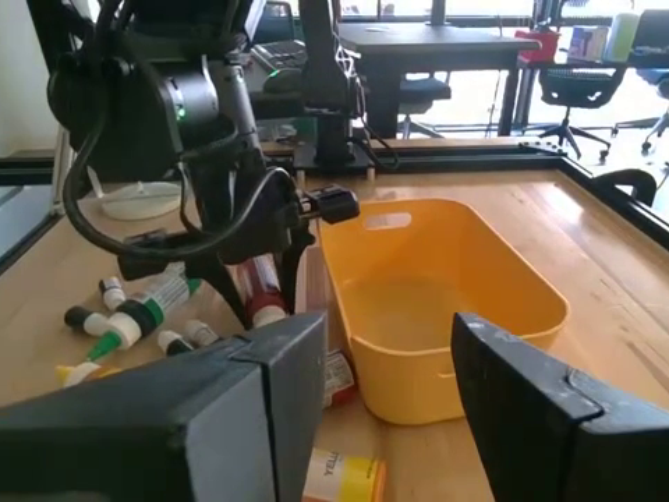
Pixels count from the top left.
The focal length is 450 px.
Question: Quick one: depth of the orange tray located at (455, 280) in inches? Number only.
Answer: 17.2

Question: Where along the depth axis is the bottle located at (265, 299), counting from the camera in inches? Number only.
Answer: 14.0

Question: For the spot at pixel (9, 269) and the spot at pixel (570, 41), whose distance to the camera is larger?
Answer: spot at pixel (570, 41)

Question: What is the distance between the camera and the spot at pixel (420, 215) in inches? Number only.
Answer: 17.1

